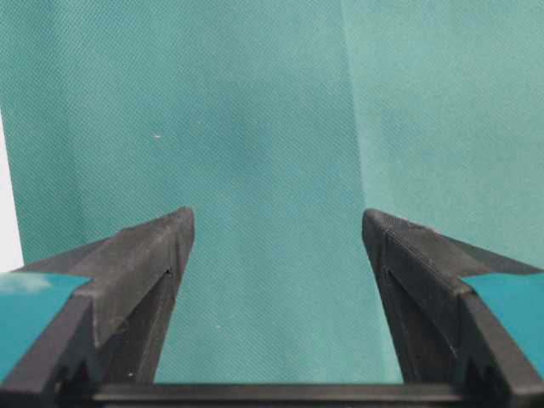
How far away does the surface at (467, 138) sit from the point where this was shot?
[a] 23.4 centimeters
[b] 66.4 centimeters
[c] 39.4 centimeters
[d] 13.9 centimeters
a

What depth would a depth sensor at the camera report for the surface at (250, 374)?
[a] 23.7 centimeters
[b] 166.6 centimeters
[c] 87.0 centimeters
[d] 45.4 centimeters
a

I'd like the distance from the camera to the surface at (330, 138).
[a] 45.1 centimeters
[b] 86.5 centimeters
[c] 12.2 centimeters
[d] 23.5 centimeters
d

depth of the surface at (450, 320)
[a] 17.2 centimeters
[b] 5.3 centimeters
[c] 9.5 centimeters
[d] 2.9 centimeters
c

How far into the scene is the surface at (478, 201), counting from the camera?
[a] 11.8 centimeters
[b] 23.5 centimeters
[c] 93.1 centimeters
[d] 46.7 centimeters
b

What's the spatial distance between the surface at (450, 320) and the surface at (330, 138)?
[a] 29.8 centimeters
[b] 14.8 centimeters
b

